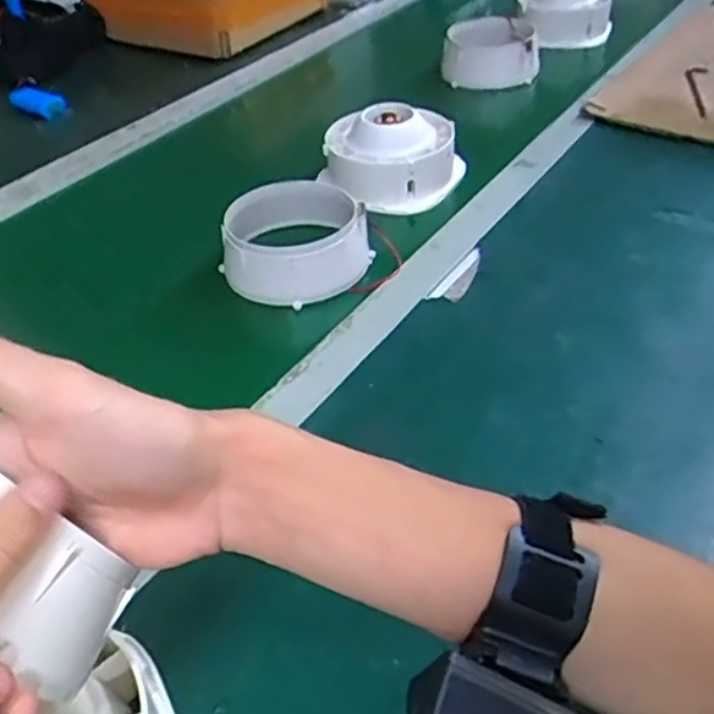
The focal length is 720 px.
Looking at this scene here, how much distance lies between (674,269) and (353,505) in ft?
1.385

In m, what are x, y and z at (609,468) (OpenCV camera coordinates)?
(0.153, 0.068, 0.437)

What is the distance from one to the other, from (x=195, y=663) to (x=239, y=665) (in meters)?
0.022

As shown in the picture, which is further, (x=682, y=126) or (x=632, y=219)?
(x=682, y=126)

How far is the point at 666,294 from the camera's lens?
557mm

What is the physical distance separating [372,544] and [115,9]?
1025 mm

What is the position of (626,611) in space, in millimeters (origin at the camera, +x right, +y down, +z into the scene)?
(101, 95, 270)

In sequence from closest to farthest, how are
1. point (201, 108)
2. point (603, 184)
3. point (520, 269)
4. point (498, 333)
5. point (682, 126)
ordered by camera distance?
1. point (498, 333)
2. point (520, 269)
3. point (603, 184)
4. point (682, 126)
5. point (201, 108)

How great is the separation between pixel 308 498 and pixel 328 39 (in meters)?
0.990

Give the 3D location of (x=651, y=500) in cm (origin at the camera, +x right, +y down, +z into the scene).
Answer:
(17.1, 8.3, 41.9)

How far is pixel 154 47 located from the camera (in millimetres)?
1077

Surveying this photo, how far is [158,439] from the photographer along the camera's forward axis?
0.785 ft

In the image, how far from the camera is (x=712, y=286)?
563mm

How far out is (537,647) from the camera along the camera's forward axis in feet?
0.888

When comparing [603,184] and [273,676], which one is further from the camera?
[603,184]

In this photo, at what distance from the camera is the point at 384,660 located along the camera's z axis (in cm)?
34.7

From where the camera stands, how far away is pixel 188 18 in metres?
1.010

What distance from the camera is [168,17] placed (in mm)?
1026

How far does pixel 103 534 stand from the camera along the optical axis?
0.261 m

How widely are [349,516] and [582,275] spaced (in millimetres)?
371

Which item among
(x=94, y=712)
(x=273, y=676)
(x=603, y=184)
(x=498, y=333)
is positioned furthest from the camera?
(x=603, y=184)

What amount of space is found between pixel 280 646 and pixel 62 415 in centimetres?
19.1
